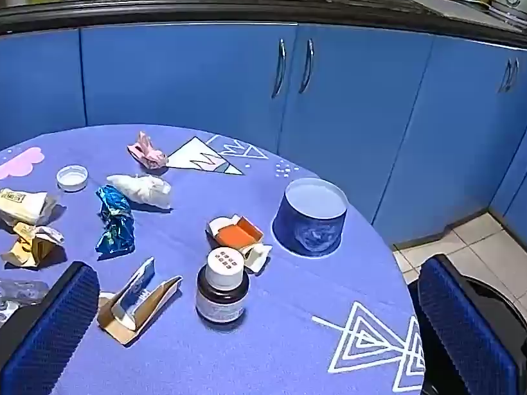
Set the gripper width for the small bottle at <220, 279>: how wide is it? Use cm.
Roughly 4.3 centimetres.
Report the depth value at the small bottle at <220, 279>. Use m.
Roughly 0.299 metres.
